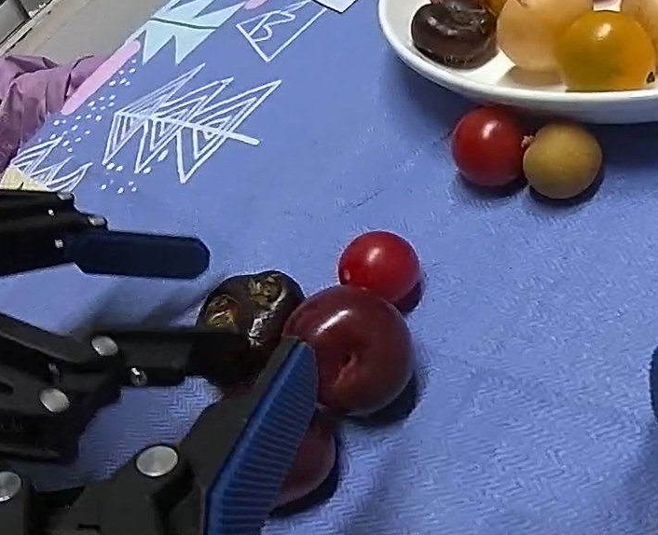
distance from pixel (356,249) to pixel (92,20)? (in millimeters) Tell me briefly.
Just about 1320 mm.
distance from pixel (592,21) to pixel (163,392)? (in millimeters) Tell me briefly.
Just about 223 mm.
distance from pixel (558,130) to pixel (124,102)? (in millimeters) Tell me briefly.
Just about 372 mm.
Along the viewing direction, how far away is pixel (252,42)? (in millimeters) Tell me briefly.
404 mm, roughly.
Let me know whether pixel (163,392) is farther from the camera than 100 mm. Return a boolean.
true
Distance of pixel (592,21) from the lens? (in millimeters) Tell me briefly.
182 mm, roughly.
